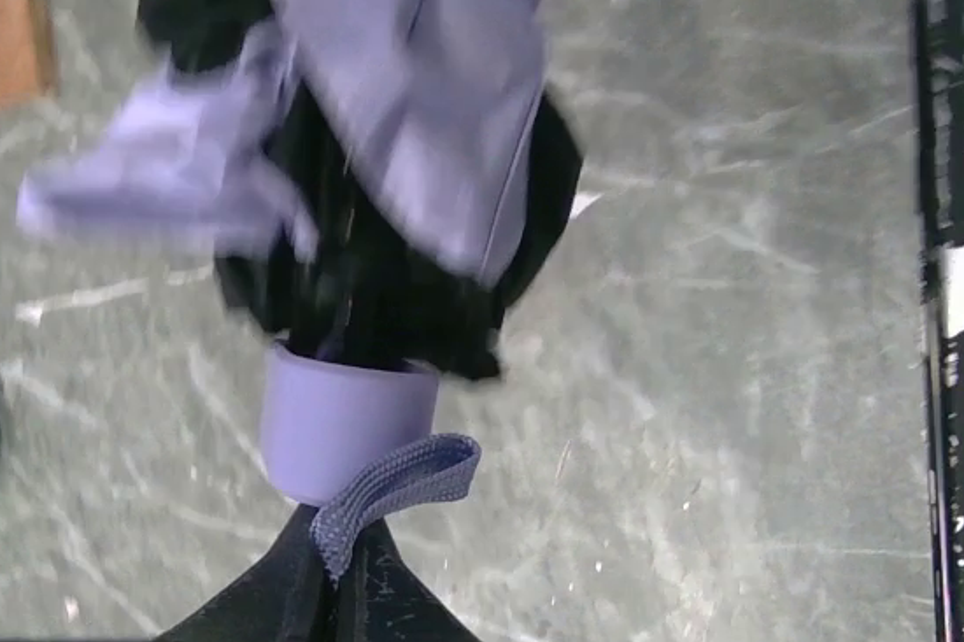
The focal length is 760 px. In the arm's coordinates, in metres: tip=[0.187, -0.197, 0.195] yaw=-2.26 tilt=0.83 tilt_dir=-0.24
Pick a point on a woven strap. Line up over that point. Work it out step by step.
Woven strap: pixel (402, 486)
Where the gripper would land: (558, 403)
Gap right in the picture ≈ 0.017 m, ignoring height (the point only appears left of the landing spot because of the viewpoint)
Gap up in the picture ≈ 0.010 m, ignoring height (the point only appears below the landing spot because of the viewpoint)
Picture right, in the arm's axes = (cos(yaw), sin(yaw)) = (cos(-2.26), sin(-2.26)) = (-0.636, -0.772)
Picture up, in the arm's axes = (-sin(yaw), cos(yaw)) = (0.772, -0.636)
Move = gap right * picture right + gap up * picture up = 0.017 * (-0.636, -0.772) + 0.010 * (0.772, -0.636) = (-0.003, -0.019) m
Goal = tip + move = (0.187, -0.197) + (-0.003, -0.019) = (0.184, -0.216) m
Distance to move = sqrt((-0.003)^2 + (-0.019)^2) = 0.019 m
Lined up before the move (within 0.02 m)? 0.019 < 0.02, so yes
